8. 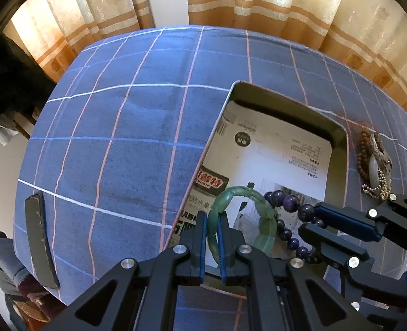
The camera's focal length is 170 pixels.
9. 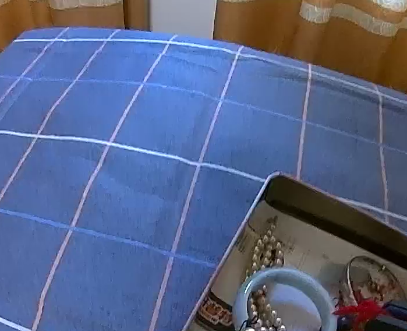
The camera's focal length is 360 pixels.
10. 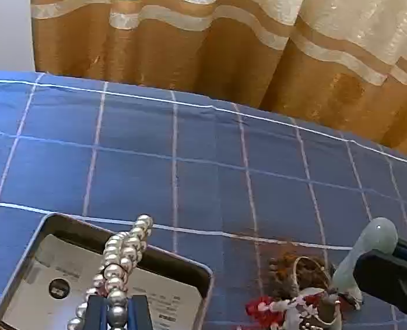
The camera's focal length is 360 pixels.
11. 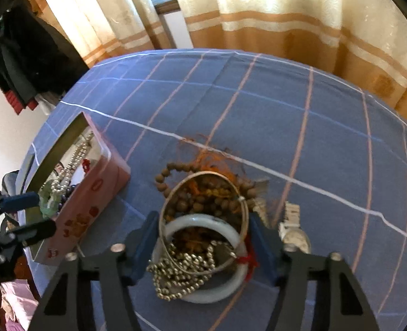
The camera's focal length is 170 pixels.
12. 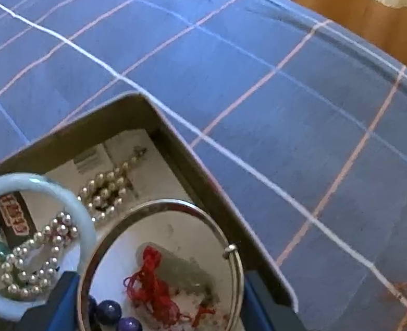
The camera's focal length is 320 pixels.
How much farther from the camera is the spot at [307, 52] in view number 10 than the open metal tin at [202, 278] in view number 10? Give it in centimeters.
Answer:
Something like 49.5 centimetres.
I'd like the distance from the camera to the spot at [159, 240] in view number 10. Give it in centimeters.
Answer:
Looks like 33.8 centimetres.
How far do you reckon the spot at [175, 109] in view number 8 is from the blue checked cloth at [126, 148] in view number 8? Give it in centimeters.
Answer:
approx 7.9 centimetres
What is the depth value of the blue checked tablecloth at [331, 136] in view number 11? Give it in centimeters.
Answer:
About 14.1 centimetres from the camera.
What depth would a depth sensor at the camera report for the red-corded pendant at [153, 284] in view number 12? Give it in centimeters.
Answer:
Roughly 15.2 centimetres.
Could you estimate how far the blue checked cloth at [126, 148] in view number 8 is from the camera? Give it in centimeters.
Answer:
19.1 centimetres or so.
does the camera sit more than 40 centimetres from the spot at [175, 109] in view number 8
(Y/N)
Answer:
N
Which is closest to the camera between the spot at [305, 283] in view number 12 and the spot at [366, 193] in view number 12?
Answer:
The spot at [305, 283] in view number 12 is the nearer one.
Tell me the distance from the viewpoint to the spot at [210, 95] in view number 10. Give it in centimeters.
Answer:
Roughly 91.6 centimetres.
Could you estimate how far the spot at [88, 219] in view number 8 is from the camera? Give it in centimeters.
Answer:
It's 16.4 centimetres away.
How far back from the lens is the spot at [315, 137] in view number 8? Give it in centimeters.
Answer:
The depth is 18.3 centimetres.
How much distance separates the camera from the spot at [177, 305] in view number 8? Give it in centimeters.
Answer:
That's 13.3 centimetres.
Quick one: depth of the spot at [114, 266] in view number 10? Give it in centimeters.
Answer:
12.7 centimetres from the camera.
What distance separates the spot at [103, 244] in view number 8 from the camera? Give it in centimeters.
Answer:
The spot at [103, 244] in view number 8 sits about 15.5 centimetres away.
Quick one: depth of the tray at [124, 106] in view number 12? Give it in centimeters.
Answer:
18.4 centimetres, roughly.
